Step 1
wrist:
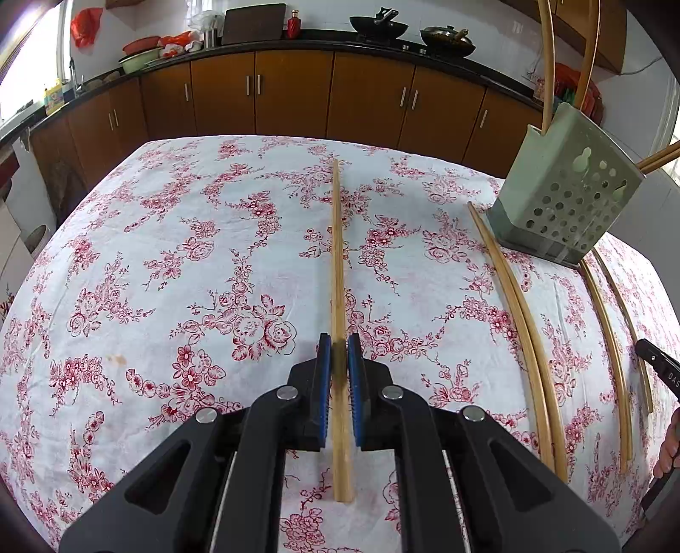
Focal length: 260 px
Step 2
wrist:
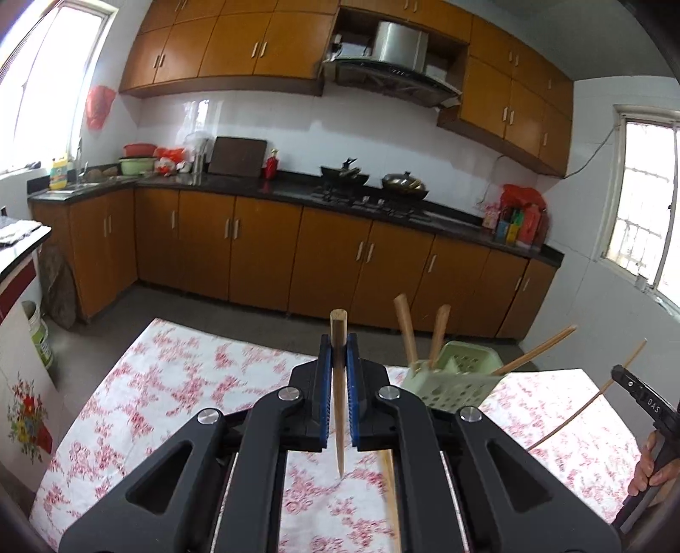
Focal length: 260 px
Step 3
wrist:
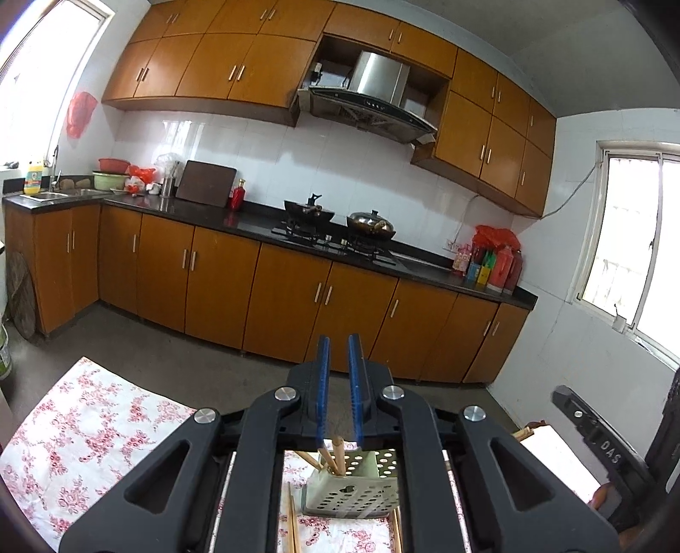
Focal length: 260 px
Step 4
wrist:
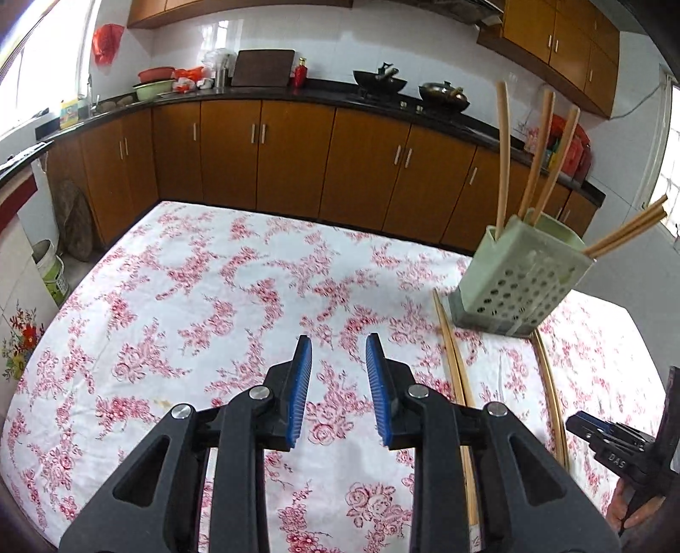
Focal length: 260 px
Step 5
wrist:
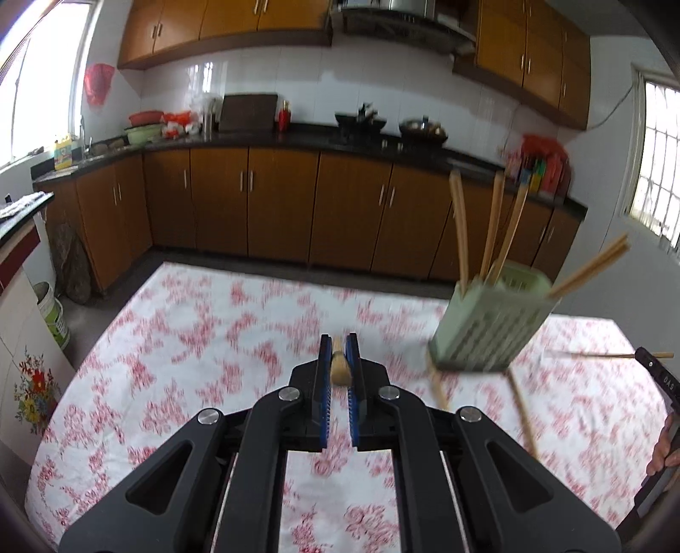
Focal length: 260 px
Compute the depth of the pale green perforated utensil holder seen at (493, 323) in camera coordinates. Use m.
The pale green perforated utensil holder seen at (493, 323) lies at roughly 0.257 m from the camera.
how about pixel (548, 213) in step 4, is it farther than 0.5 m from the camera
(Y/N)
Y.
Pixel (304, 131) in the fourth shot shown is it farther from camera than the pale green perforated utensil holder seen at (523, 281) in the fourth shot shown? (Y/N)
Y.
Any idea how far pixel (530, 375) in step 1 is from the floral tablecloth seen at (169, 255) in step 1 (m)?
In the real scene, pixel (530, 375) in step 1 and the floral tablecloth seen at (169, 255) in step 1 are separated by 0.249 m, point to point.
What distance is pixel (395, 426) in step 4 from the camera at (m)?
Pixel (395, 426) in step 4 appears at a camera distance of 0.067 m.
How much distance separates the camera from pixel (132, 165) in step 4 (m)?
Looking through the camera, pixel (132, 165) in step 4 is about 1.049 m away.
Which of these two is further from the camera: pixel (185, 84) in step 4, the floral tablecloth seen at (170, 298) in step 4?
Checking pixel (185, 84) in step 4 against the floral tablecloth seen at (170, 298) in step 4, the farther from the camera turns out to be pixel (185, 84) in step 4.
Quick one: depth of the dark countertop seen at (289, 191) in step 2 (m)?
The dark countertop seen at (289, 191) in step 2 lies at roughly 1.425 m from the camera.
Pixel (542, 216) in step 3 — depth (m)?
The z-distance from the camera to pixel (542, 216) in step 3 is 1.605 m.
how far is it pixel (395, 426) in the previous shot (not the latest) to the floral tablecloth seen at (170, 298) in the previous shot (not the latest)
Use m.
From pixel (395, 426) in the previous shot (not the latest) to the floral tablecloth seen at (170, 298) in the previous shot (not the latest) it is 0.247 m.
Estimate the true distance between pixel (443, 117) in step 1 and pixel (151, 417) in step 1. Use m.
Straight-line distance, pixel (443, 117) in step 1 to pixel (151, 417) in step 1: 1.422 m.
